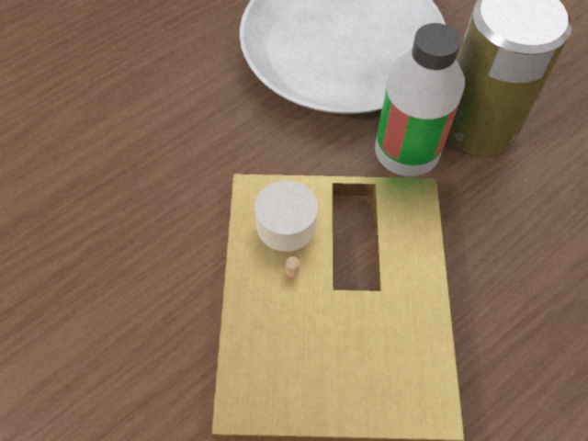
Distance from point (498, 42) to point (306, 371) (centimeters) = 25.0
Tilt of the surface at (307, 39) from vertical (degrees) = 90
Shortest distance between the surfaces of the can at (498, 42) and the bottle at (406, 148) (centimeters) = 0.6
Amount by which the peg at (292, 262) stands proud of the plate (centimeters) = 1.4
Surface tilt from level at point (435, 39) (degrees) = 0
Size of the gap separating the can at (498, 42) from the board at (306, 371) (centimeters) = 4.6
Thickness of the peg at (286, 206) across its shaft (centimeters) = 4.4
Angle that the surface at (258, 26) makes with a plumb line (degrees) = 54
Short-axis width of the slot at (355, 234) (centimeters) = 3.3
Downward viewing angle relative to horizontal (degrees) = 60
